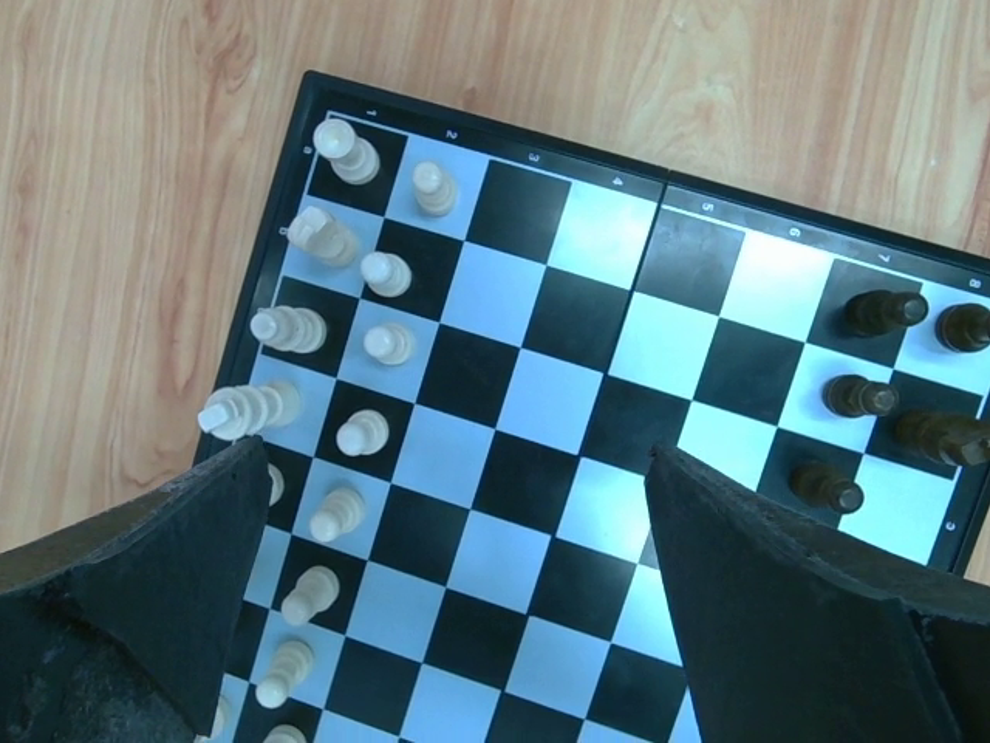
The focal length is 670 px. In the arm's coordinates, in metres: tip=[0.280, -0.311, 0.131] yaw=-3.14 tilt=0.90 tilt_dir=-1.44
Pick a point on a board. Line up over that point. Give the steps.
Board: at (617, 308)
Going straight down, the gripper lands at: (498, 424)
Error right in the picture ≈ 0.042 m
Error up in the picture ≈ 0.043 m
Picture right, in the arm's axes = (cos(yaw), sin(yaw)) = (cos(-3.14), sin(-3.14)) = (-1.000, -0.002)
Picture up, in the arm's axes = (-sin(yaw), cos(yaw)) = (0.002, -1.000)
Move = error right × picture right + error up × picture up = 0.042 × (-1.000, -0.002) + 0.043 × (0.002, -1.000) = (-0.042, -0.043) m
Target = tip + move = (0.280, -0.311) + (-0.042, -0.043) = (0.238, -0.354) m
Distance to move = √((-0.042)² + (-0.043)²) = 0.060 m
Already lined up (within 0.02 m)? 0.060 ≥ 0.02, so no
